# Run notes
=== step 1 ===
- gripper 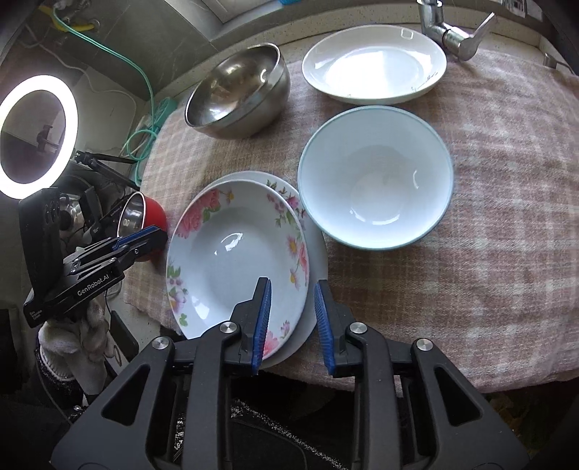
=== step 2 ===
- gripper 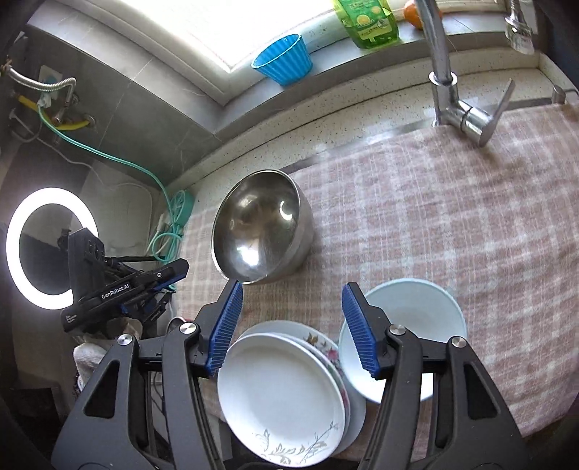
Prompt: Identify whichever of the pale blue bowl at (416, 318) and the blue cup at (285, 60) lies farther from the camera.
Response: the blue cup

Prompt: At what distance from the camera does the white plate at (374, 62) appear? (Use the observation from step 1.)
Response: approximately 8.6 inches

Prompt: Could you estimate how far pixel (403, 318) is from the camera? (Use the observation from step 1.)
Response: approximately 6.2 inches

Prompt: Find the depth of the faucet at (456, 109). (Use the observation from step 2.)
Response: approximately 7.1 inches

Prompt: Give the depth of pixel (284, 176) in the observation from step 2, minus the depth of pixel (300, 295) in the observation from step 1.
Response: 3.6 inches

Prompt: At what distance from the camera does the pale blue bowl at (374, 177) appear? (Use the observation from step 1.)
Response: approximately 6.9 inches

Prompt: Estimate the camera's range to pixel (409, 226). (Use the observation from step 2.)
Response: approximately 8.7 inches

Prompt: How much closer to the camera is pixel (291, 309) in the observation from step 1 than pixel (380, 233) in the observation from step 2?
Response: 2.8 inches

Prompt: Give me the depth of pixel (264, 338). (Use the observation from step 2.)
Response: approximately 8.8 inches

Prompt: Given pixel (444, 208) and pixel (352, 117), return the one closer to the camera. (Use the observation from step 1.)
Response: pixel (444, 208)

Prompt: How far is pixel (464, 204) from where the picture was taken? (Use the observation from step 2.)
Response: approximately 7.4 inches

